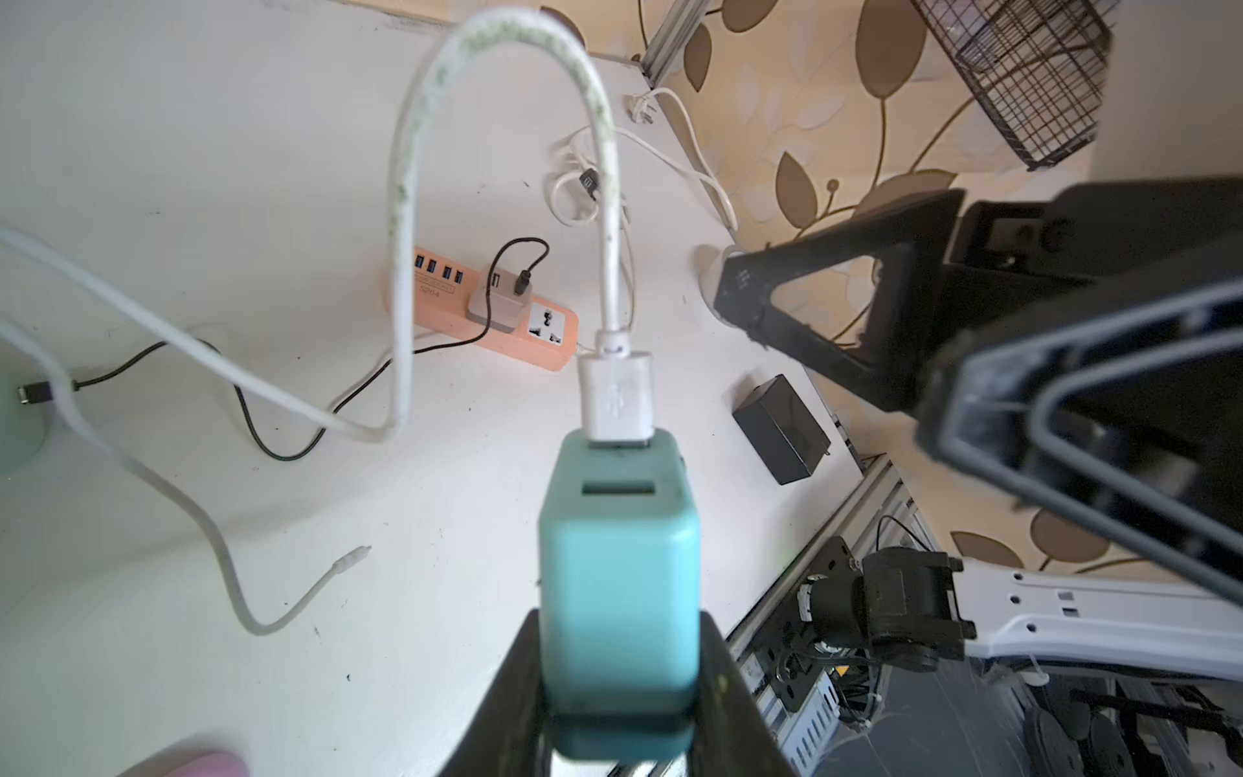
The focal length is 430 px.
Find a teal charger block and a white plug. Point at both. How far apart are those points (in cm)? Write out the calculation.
Teal charger block: pixel (619, 571), depth ≈ 7.1 cm
White plug: pixel (616, 396), depth ≈ 9.0 cm
Gap in the image plane ≈ 2.6 cm
Depth gap = 9.0 − 7.1 = 1.9 cm
Distance = √(gap in the image plane² + depth gap²) = √(2.6² + 1.9²) = 3.2 cm
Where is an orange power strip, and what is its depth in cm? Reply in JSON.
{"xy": [442, 301], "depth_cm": 34.8}
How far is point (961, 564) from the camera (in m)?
0.372
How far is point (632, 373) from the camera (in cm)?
9.1
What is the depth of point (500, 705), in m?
0.067
